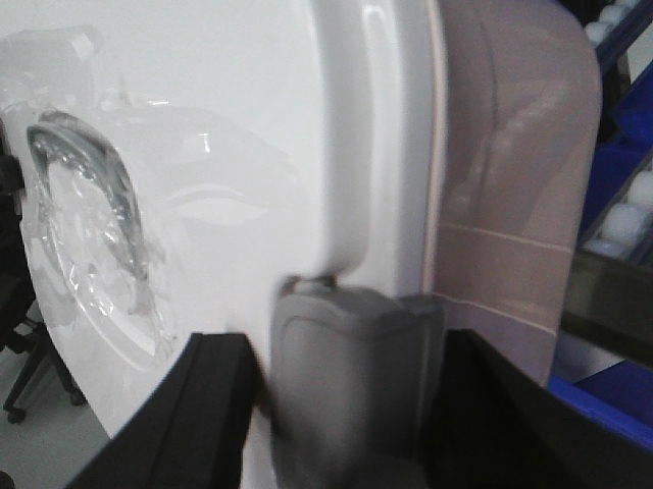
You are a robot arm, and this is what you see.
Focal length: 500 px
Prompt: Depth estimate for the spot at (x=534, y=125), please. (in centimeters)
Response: Its depth is about 10.2 cm.

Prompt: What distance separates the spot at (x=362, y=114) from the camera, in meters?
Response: 0.084 m, roughly.

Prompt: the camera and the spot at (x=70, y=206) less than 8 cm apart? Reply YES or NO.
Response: NO.

